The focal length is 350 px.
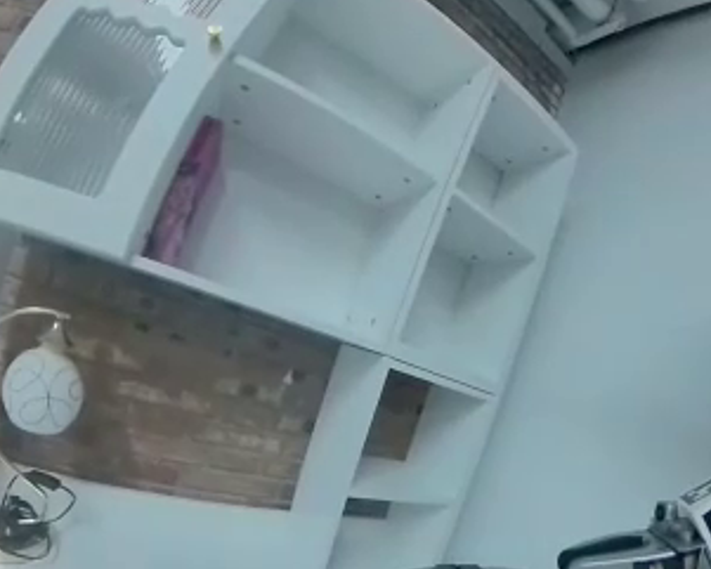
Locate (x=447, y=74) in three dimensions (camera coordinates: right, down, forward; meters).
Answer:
(0.185, -0.495, 0.798)

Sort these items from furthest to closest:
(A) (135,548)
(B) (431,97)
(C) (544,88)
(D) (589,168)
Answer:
1. (C) (544,88)
2. (D) (589,168)
3. (B) (431,97)
4. (A) (135,548)

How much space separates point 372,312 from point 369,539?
0.613 m

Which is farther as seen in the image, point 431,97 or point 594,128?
point 594,128

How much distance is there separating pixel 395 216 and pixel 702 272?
68.5 cm

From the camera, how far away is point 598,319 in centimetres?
74.1

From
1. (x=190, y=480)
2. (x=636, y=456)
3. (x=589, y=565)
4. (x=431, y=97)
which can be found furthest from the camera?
(x=431, y=97)

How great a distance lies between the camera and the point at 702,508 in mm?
168

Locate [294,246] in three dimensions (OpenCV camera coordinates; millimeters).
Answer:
(-131, -82, 804)

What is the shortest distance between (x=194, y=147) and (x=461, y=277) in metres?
0.686

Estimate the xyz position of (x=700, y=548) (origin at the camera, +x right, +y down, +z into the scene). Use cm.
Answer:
(28.8, 21.2, 15.3)

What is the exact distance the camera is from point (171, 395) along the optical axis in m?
0.762

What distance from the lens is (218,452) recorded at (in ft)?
2.584

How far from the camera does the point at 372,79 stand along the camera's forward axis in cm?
87.8

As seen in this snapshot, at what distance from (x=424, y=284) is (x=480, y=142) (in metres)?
0.428

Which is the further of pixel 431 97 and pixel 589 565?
pixel 431 97

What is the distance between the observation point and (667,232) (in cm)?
67.1

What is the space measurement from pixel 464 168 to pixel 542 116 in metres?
0.256

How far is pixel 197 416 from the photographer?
778 mm

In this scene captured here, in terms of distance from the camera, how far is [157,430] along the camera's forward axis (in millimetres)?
743

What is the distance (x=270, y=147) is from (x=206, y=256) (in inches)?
10.09

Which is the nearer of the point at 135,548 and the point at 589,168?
the point at 135,548

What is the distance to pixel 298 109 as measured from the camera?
0.614 meters
